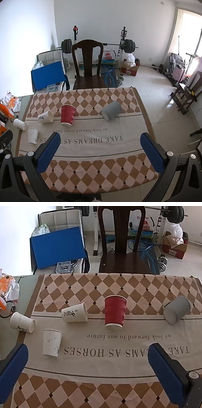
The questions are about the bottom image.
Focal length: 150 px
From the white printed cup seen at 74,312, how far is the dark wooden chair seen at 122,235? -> 986 millimetres.
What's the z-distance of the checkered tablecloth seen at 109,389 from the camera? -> 410 millimetres.
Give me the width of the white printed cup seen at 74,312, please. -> 62 millimetres.
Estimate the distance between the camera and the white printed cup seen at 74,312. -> 529 millimetres.
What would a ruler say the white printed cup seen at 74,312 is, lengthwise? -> 97 millimetres.
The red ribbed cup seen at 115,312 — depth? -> 506 millimetres.
